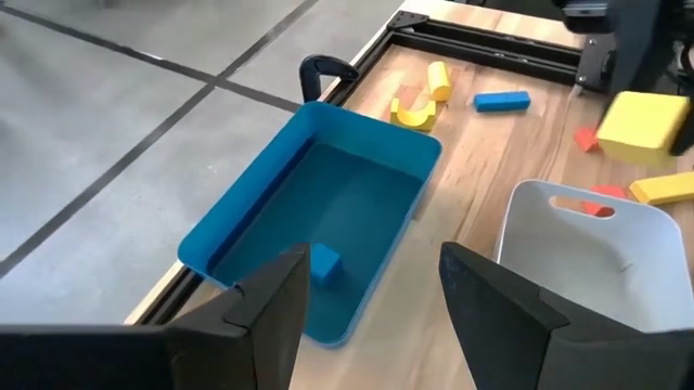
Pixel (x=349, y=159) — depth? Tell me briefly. The distance from the camera to pixel (x=349, y=159) is 47.5 cm.
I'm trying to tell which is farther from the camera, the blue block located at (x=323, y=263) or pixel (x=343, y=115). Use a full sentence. Ranking the blue block located at (x=323, y=263) and pixel (x=343, y=115) by depth, the farther comes out as pixel (x=343, y=115).
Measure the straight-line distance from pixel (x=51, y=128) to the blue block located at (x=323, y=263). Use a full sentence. Taking depth into account, pixel (x=51, y=128) and the blue block located at (x=323, y=263) are 220.0 cm apart.
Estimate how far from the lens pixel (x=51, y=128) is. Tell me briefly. The z-distance from the camera to pixel (x=51, y=128) is 184.6 cm.
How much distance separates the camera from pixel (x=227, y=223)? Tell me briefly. Looking through the camera, pixel (x=227, y=223) is about 39.0 cm away.
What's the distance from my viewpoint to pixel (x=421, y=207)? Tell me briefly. Measured from the camera, pixel (x=421, y=207) is 42.6 cm away.
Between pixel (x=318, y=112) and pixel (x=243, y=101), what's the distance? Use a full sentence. Pixel (x=243, y=101) lies at a distance from pixel (x=318, y=112) of about 158.0 cm.
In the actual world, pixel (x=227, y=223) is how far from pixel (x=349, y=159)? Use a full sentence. Pixel (x=349, y=159) lies at a distance from pixel (x=227, y=223) of about 17.9 cm.
